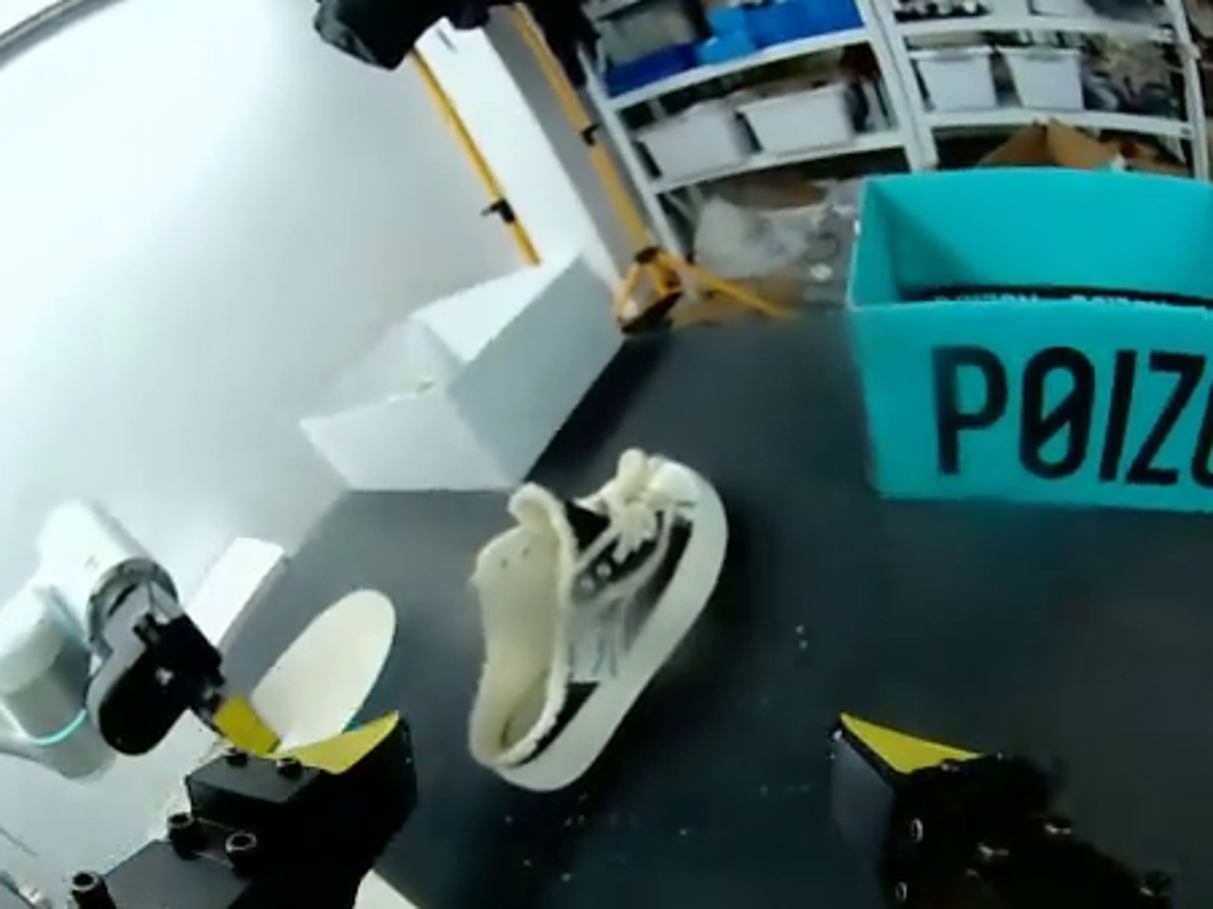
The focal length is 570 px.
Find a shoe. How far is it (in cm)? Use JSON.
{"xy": [584, 598], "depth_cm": 33.1}
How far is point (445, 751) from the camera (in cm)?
39.7
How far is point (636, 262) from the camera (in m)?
2.176
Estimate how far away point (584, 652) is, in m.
0.333
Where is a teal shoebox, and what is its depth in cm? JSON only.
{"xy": [1106, 388], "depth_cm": 23.5}
